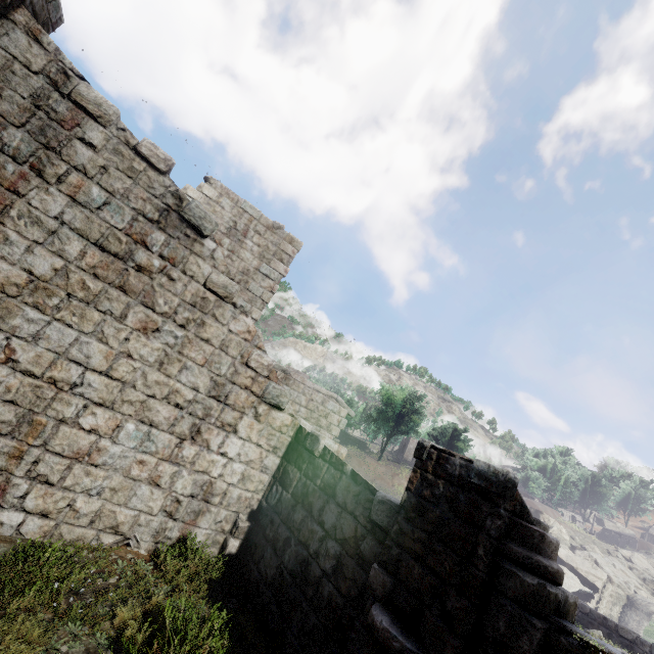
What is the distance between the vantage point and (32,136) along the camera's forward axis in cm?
542

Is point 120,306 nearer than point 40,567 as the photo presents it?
No

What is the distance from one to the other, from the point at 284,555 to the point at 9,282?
21.7 feet

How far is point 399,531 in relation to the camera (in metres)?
4.36

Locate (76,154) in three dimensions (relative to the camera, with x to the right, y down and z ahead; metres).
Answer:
(-4.40, -3.02, 5.73)

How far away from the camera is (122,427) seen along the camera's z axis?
19.8 ft

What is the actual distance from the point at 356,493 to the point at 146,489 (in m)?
4.01

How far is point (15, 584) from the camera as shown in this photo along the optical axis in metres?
4.02

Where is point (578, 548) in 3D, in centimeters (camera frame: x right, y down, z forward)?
(3269, 2871, 4244)

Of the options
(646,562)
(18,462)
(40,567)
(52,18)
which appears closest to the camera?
(40,567)

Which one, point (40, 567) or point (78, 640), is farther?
point (40, 567)

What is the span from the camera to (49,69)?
5.57 m

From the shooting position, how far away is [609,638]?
15477 millimetres

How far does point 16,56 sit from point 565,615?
10785mm

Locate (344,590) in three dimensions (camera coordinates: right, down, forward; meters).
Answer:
(0.27, 3.90, 4.85)

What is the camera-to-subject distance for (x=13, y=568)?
450 centimetres

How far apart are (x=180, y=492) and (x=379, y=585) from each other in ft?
14.4

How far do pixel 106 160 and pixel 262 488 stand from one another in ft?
24.4

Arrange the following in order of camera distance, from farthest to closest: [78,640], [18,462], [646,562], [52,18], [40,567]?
[646,562]
[52,18]
[18,462]
[40,567]
[78,640]

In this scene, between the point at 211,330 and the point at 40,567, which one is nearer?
the point at 40,567

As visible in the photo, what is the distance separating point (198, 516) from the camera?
6809 mm

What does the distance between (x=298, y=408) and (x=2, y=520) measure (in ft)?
31.2

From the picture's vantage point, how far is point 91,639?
409cm
